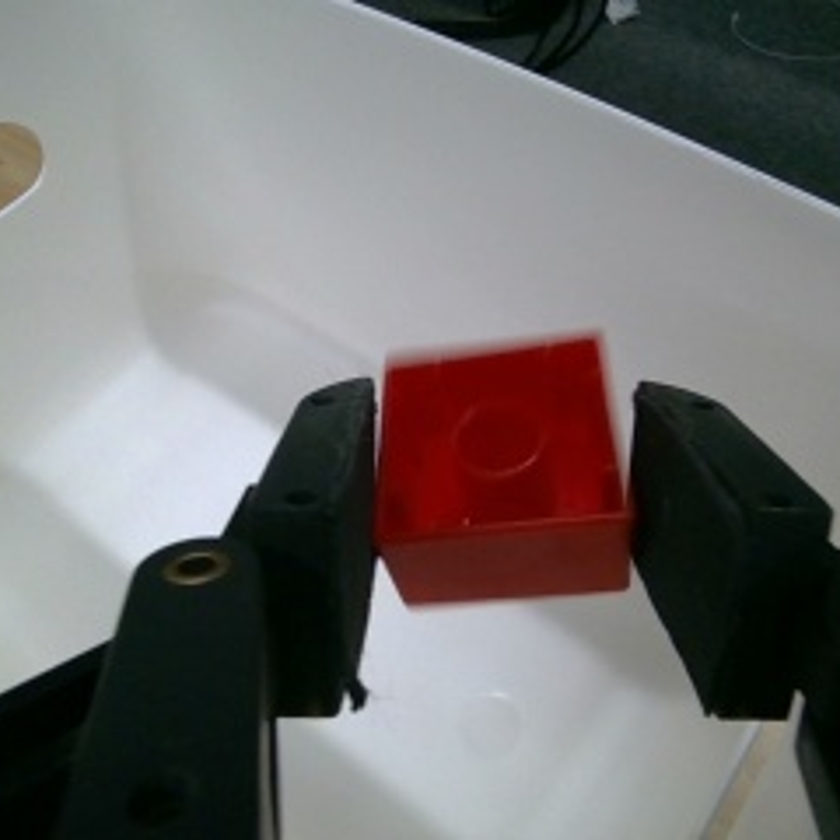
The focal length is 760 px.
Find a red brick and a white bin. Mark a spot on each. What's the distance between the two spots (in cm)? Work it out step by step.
Red brick: pixel (505, 474), depth ≈ 9.9 cm
White bin: pixel (824, 264), depth ≈ 14.5 cm
Gap across the image ≈ 7.5 cm
Depth gap = 14.5 − 9.9 = 4.6 cm
Distance = √(gap across the image² + depth gap²) = √(7.5² + 4.6²) = 8.8 cm
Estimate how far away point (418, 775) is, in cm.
22.6
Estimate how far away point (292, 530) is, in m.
0.075
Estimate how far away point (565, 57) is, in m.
1.455
